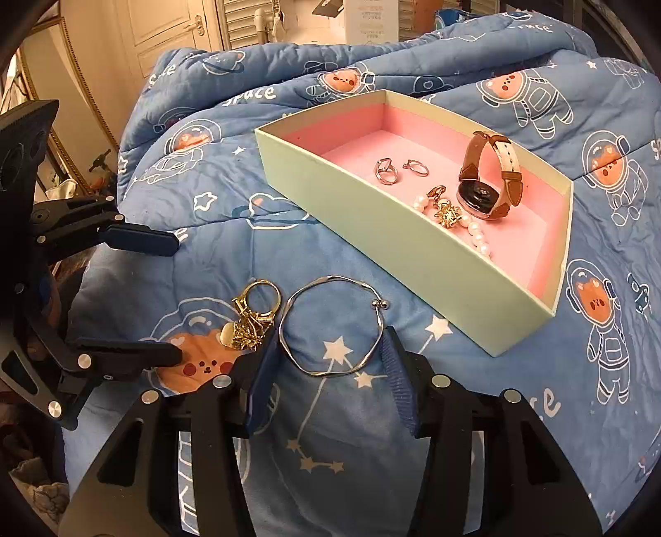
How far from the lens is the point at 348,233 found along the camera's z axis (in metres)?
0.144

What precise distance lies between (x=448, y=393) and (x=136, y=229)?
18.7 centimetres

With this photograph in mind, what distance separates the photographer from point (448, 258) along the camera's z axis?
9.5cm

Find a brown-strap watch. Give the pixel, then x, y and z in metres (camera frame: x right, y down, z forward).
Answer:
[489,181], at (0.143, -0.076, 0.186)

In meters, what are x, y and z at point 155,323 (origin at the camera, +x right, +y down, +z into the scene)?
(-0.099, 0.032, 0.118)

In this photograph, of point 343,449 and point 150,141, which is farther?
point 150,141

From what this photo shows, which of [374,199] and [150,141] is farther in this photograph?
[150,141]

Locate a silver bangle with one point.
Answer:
[285, 322]

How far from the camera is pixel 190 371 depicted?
0.104 metres

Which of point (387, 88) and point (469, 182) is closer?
point (469, 182)

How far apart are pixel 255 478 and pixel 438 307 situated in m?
0.117

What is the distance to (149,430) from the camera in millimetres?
47

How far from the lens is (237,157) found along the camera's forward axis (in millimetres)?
208

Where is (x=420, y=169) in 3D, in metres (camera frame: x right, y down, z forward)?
(0.078, -0.082, 0.196)

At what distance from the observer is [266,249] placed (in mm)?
149

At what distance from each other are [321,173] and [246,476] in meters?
0.151

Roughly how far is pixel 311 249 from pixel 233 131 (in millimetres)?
188

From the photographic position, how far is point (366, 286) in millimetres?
132

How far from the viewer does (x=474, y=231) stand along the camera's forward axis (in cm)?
14.8

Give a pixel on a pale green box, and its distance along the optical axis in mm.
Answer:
[413, 244], 107 mm
